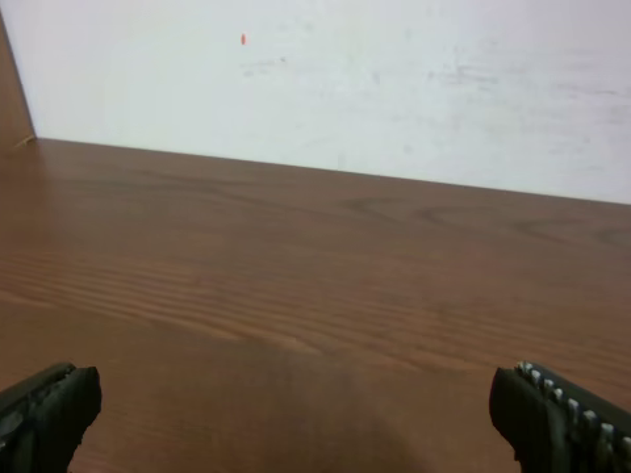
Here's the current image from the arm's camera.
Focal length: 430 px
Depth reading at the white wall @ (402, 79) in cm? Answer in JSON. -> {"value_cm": 54.1}
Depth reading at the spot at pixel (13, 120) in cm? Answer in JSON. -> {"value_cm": 61.6}
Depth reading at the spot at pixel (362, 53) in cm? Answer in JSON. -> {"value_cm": 53.2}
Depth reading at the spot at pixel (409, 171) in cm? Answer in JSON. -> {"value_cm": 60.1}
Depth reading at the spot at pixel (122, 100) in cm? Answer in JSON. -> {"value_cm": 60.8}
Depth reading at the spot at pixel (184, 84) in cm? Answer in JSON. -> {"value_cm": 58.3}
